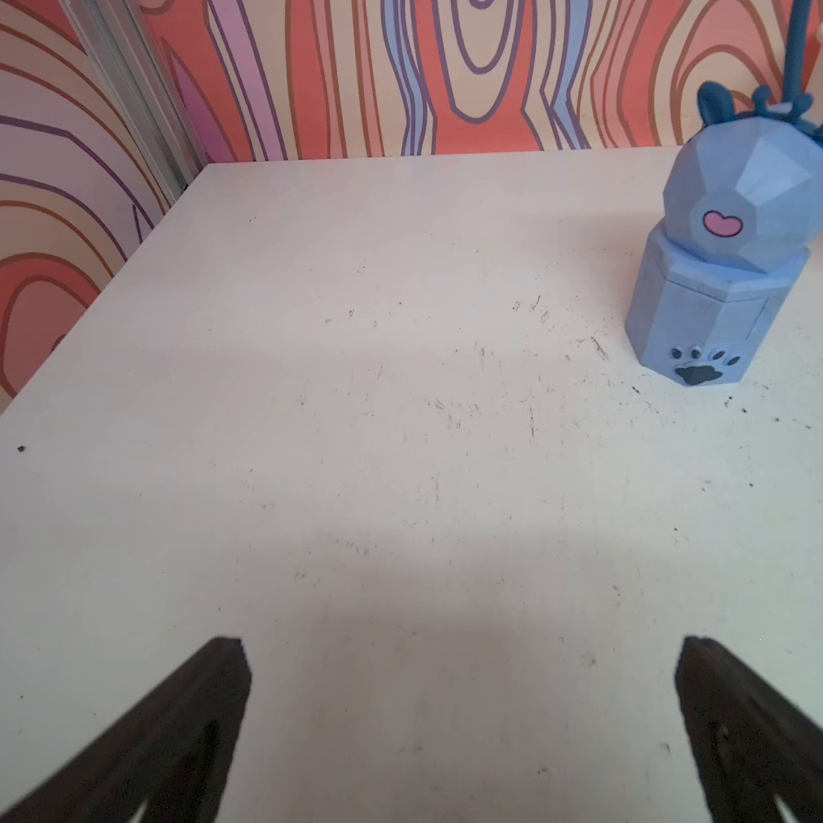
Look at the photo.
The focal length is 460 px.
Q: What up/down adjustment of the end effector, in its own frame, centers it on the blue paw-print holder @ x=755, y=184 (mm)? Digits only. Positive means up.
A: 80
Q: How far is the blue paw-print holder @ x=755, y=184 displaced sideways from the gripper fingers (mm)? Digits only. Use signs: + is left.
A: -101
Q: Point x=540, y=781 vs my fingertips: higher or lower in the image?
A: lower
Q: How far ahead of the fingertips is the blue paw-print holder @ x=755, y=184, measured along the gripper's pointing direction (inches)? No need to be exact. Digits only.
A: 4
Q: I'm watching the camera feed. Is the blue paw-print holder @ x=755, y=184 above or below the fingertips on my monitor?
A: above
